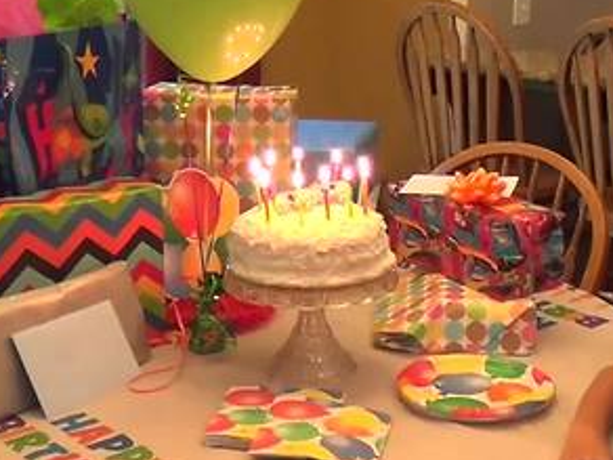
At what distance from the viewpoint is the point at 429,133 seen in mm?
3160

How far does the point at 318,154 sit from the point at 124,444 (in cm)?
131

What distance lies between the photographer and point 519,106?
289 centimetres

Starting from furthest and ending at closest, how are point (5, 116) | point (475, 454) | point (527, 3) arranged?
point (527, 3) > point (5, 116) > point (475, 454)

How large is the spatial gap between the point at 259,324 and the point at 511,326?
38 centimetres

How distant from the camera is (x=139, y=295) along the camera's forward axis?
5.27ft

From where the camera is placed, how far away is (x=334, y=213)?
1.47m

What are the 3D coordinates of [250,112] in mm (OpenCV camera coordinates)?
(-85, -180, 1768)

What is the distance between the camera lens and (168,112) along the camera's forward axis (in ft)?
5.85

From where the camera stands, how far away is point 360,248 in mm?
1415

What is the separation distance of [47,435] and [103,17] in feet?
2.14

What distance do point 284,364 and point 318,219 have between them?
0.21 metres

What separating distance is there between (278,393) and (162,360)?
21 cm

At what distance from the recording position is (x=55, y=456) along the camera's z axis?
1.29 metres

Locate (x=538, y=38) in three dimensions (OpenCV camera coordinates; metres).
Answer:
(0.78, -0.64, 3.83)

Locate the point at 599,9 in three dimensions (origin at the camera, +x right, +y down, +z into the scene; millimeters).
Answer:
(1032, -776, 4024)

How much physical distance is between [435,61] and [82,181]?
167cm

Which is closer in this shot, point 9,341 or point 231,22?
point 9,341

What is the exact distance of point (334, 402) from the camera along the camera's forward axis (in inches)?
55.7

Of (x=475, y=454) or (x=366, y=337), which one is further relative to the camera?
(x=366, y=337)

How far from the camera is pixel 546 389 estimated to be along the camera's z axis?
1.42 meters

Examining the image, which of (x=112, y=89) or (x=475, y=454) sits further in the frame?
(x=112, y=89)

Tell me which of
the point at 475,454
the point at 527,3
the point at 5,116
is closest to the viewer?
the point at 475,454
